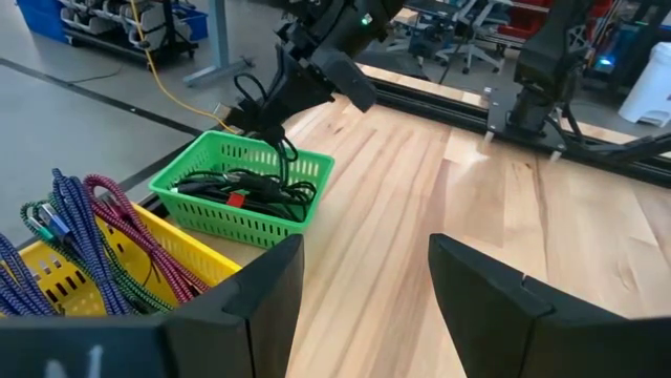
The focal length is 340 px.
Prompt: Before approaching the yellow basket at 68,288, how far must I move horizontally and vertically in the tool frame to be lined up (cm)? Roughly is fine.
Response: It's 22 cm to the left and 11 cm down in the gripper's frame.

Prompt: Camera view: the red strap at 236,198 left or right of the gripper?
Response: Left for the red strap at 236,198.

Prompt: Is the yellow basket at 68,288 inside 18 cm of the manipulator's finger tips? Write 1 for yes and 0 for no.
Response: 0

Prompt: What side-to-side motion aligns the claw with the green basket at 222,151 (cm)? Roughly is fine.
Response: About 15 cm to the left.

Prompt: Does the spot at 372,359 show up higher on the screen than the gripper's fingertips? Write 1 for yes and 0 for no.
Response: 0.

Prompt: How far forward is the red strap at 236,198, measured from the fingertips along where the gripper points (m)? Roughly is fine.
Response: It's 0.20 m.

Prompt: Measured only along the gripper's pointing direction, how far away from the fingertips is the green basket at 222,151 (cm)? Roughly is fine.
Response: 29 cm in the pointing direction.

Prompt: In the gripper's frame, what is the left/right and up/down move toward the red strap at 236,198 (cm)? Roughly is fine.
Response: Aligning the claw with the red strap at 236,198 in the gripper's own frame takes 11 cm to the left and 6 cm down.

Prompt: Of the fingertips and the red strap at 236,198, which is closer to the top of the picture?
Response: The red strap at 236,198 is closer to the top edge than the fingertips.

